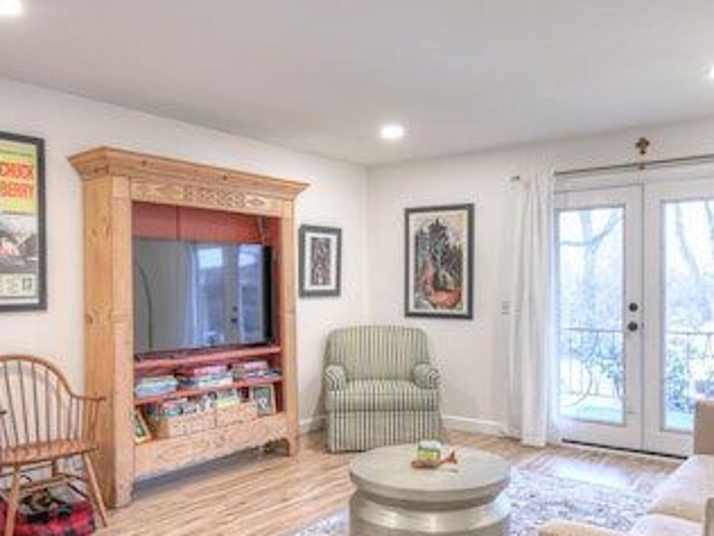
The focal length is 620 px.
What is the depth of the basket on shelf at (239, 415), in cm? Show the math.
Edges: (214, 417), (258, 409)
Physical size ~ 31.1 cm
Size in pixels = sqrt((258 - 214)**2 + (417 - 409)**2) = 45 px
Depth = focal length * physical size / size in pixels = 620 * 31.1 / 45 = 428.5 cm
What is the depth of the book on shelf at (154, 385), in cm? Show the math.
Edges: (134, 390), (178, 381)
Physical size ~ 29.2 cm
Size in pixels = sqrt((178 - 134)**2 + (390 - 381)**2) = 45 px
Depth = focal length * physical size / size in pixels = 620 * 29.2 / 45 = 402.3 cm
